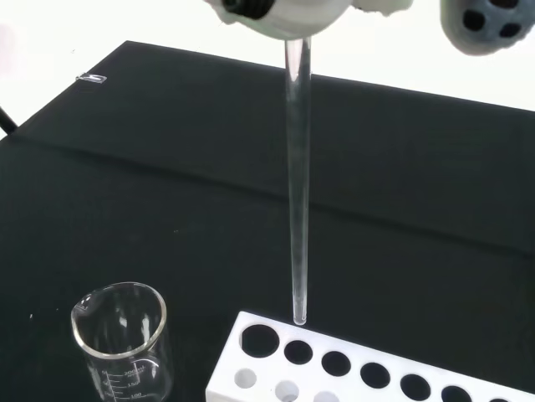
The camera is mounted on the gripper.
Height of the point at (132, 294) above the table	8.9 centimetres
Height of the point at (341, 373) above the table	8.2 centimetres
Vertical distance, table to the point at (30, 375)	0.0 centimetres
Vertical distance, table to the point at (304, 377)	8.6 centimetres
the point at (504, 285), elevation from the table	0.0 centimetres
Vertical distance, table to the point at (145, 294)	9.2 centimetres
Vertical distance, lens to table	42.3 centimetres
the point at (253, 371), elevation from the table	8.6 centimetres
